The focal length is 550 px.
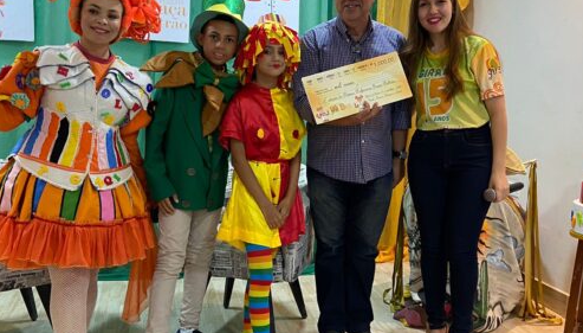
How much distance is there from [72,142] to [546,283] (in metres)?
2.32

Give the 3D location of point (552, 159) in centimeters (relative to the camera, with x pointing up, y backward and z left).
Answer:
(4, -271, -128)

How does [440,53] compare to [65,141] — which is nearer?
[65,141]

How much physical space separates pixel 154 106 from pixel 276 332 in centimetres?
114

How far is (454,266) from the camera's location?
6.75 feet

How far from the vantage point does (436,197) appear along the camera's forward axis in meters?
2.03

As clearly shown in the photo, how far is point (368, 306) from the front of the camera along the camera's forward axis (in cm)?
222

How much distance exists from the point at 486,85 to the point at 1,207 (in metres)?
1.60

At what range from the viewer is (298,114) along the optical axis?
1.98 m

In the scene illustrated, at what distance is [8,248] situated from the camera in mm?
1589

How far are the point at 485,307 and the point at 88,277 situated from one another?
164 centimetres

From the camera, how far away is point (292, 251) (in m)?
2.27

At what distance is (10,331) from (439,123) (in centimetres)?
195

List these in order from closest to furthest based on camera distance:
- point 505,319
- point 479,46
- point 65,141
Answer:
point 65,141 < point 479,46 < point 505,319

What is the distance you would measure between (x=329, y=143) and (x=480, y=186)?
0.56 metres

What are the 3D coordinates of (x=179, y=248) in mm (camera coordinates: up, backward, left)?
(-282, -1926, 389)

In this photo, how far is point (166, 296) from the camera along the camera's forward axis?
195 cm

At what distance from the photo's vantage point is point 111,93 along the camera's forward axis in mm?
1682

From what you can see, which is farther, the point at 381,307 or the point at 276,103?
the point at 381,307

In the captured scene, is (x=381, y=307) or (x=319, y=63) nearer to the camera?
(x=319, y=63)

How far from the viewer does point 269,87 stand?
75.0 inches

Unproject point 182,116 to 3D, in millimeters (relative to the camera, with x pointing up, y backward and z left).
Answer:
(165, -1833, 361)

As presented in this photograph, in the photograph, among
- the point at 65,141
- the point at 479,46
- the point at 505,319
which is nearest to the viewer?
the point at 65,141
